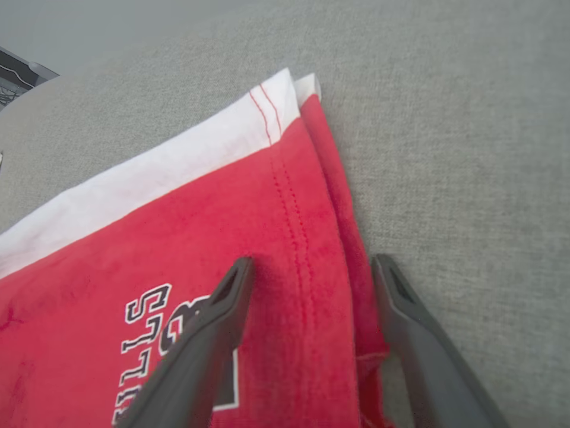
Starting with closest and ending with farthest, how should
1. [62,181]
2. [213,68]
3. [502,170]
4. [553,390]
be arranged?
1. [553,390]
2. [502,170]
3. [213,68]
4. [62,181]

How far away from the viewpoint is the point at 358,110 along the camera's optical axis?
0.443 feet

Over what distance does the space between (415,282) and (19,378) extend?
7.32 inches

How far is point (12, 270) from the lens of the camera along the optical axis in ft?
0.563

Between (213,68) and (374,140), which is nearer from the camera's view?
(374,140)

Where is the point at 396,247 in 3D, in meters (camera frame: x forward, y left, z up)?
(0.105, -0.041, -0.012)

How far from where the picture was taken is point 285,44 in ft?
0.580

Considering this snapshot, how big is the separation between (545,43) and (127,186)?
202 millimetres

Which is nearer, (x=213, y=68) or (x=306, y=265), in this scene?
(x=306, y=265)

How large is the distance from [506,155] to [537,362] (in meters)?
0.068

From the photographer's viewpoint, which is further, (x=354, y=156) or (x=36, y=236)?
(x=36, y=236)

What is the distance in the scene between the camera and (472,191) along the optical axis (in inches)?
3.92

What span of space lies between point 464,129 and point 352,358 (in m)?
0.094

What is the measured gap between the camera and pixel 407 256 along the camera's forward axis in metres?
0.102

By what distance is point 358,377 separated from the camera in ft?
0.278

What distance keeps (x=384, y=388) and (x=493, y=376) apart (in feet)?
0.105

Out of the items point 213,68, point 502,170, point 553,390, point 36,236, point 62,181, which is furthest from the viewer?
point 62,181

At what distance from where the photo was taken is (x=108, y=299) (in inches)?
5.43

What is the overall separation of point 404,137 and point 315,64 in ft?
0.241

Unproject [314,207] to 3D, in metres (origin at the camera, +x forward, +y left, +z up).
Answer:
(0.111, -0.011, 0.003)

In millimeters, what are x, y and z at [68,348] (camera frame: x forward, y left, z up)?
(137, 97, -61)

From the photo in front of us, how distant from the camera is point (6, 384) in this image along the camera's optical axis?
0.475ft

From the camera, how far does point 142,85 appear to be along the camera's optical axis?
23.3 centimetres
